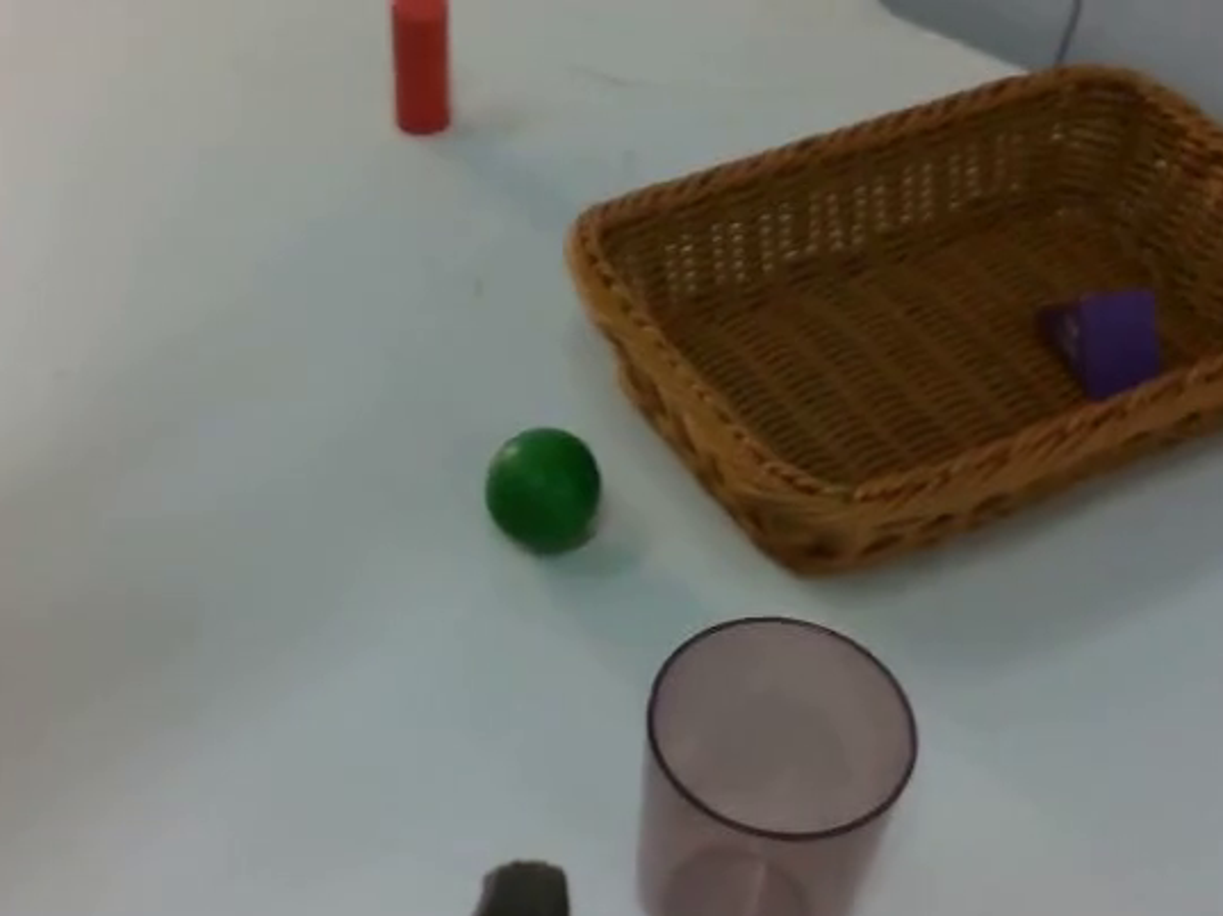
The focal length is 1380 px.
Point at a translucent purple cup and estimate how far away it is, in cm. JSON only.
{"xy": [777, 787], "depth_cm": 41.3}
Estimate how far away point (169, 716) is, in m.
0.477
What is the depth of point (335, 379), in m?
0.592
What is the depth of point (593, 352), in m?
0.605
